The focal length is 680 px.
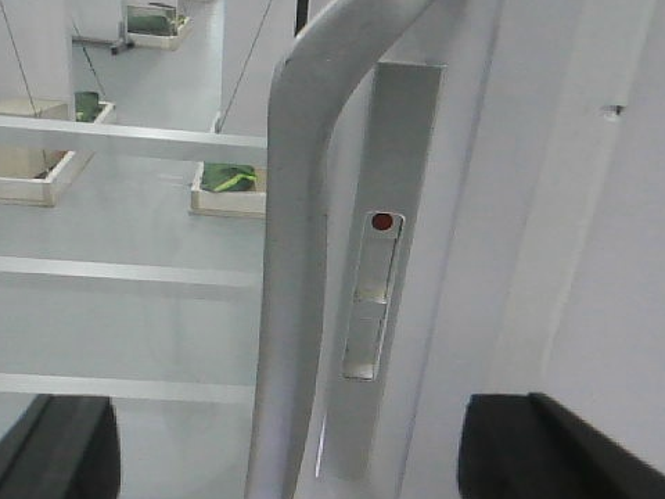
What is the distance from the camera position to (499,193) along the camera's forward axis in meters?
0.28

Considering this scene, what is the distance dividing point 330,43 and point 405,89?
0.06 m

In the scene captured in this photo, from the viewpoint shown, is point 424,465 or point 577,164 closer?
point 577,164

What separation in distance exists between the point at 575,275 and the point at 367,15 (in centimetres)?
15.6

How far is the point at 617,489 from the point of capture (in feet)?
0.28

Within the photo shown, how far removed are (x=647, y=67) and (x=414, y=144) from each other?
9.2 centimetres

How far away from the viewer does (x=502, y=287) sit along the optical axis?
0.30 metres

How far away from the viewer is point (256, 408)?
27.1cm

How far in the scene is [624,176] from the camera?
0.29 meters

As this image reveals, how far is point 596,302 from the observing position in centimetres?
31.6

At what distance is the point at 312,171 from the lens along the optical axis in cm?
23.2

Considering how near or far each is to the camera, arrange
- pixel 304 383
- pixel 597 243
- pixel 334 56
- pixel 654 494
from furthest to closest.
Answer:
pixel 597 243 > pixel 304 383 > pixel 334 56 > pixel 654 494

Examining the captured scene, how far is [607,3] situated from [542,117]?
0.04 metres

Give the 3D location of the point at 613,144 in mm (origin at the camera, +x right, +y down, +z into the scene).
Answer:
(114, -43, 288)

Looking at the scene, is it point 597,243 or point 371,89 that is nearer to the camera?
point 371,89

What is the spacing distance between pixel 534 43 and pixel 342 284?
12.1cm

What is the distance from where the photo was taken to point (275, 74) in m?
0.23

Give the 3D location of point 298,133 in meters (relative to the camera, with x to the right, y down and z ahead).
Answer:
(-0.011, -0.038, 0.226)

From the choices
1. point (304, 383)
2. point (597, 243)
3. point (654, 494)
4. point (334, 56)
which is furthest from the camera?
point (597, 243)

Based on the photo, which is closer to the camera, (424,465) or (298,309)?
(298,309)

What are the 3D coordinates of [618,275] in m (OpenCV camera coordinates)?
(0.126, 0.011, 0.312)

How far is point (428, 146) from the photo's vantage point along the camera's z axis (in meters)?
0.28

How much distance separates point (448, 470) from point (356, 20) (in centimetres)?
22.2
